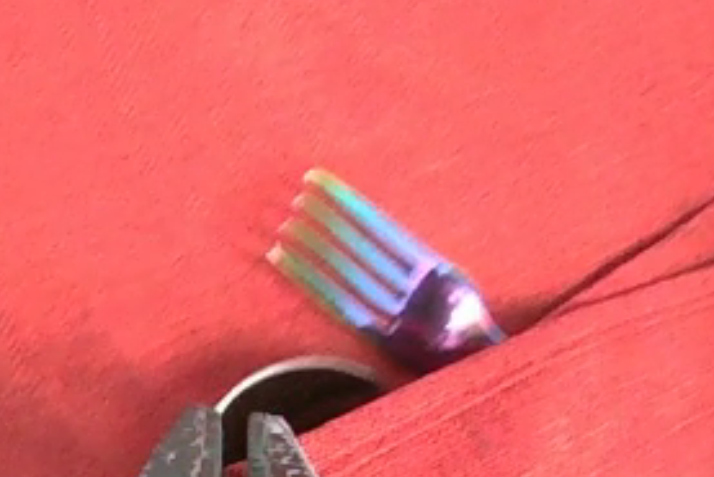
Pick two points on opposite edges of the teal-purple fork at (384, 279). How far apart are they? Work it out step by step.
Real size ≈ 2.3 cm
Edges: (348, 327), (416, 240)
Size in pixels = sqrt((416 - 348)^2 + (327 - 240)^2) = 110 px
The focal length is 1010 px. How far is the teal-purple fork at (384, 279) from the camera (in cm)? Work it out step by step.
Depth = focal length * real size / size in pixels = 1010 * 2.3 / 110 = 21.1 cm
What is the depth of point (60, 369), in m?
0.181
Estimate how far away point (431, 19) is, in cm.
21.5
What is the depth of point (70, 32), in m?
0.182
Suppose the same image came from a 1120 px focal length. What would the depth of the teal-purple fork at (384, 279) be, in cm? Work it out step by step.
Depth = focal length * real size / size in pixels = 1120 * 2.3 / 110 = 23.4 cm
